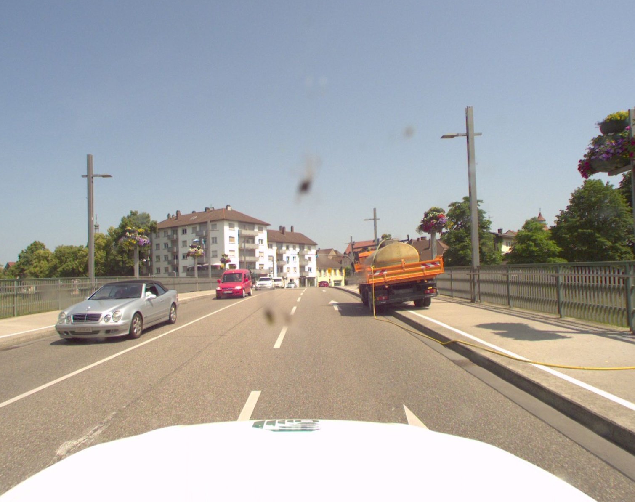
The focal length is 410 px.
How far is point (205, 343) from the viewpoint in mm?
8140

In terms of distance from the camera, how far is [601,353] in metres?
6.27

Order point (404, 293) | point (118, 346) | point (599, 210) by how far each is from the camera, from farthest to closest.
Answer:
point (599, 210) > point (404, 293) > point (118, 346)

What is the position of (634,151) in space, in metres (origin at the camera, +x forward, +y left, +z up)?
(7.61, -5.36, 1.66)

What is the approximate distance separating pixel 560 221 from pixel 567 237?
3.36m

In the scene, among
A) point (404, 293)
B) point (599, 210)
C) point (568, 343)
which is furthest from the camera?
point (599, 210)

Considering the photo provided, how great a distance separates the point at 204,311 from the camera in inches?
608

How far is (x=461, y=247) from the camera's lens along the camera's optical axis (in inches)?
2284

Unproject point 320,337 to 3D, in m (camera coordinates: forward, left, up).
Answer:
(8.93, -0.01, -1.89)

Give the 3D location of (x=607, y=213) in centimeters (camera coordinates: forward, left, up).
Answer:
(6072, -3953, 501)

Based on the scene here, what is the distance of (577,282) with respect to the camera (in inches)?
378

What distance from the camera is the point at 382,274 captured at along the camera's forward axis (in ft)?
42.9

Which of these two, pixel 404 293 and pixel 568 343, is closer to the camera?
pixel 568 343

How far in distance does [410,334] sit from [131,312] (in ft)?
21.2

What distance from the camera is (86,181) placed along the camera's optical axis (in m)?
17.8

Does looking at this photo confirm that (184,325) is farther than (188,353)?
Yes

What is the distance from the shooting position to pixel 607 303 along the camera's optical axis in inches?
343

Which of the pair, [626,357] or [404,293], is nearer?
[626,357]

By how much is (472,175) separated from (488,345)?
378 inches

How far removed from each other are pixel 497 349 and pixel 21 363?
26.8ft

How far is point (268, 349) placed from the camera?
7.55 meters

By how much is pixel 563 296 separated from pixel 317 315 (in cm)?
666

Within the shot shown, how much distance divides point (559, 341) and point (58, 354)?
9109 millimetres
